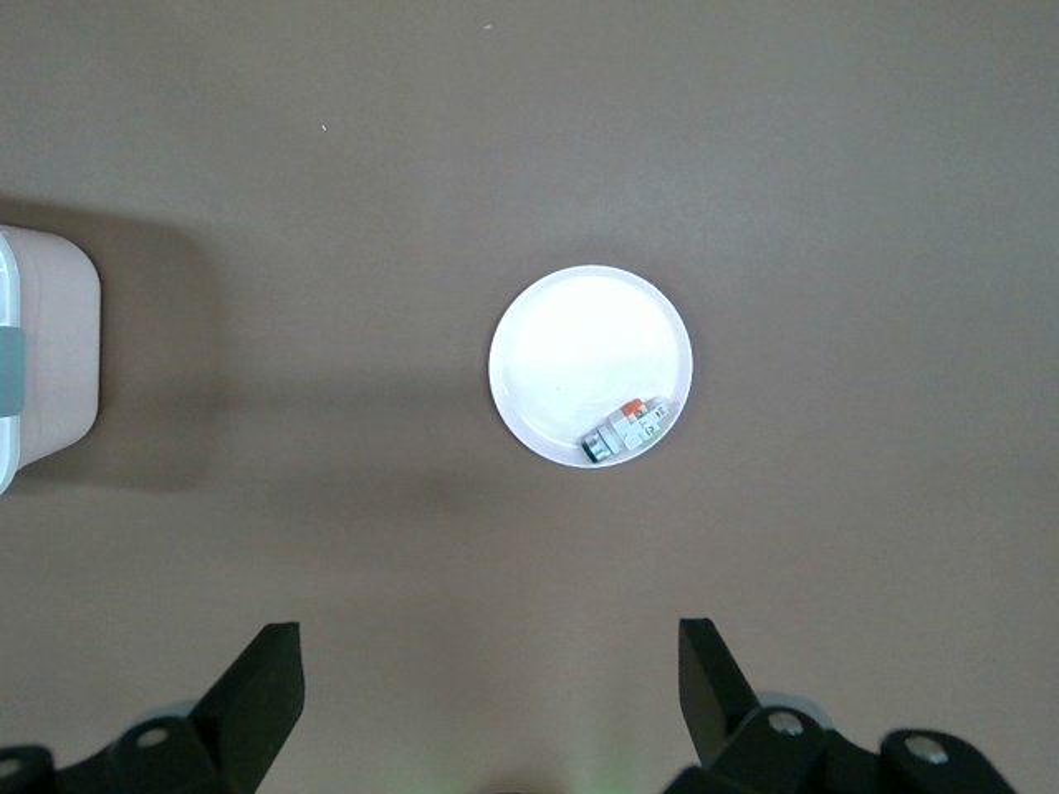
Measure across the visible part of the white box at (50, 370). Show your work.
True size ≈ 18.5 cm
Opposite edges: (50, 235), (50, 454)
Apparent size = 454 - 235 = 219 px
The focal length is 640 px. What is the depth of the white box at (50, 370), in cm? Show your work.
Distance = focal length · true size / apparent size = 640 · 18.5 / 219 = 54.1 cm
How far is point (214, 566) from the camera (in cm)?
63.5
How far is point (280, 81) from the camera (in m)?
0.559
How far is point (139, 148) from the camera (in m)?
0.569
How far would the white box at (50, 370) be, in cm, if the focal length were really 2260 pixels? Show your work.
Distance = focal length · true size / apparent size = 2260 · 18.5 / 219 = 190.9 cm
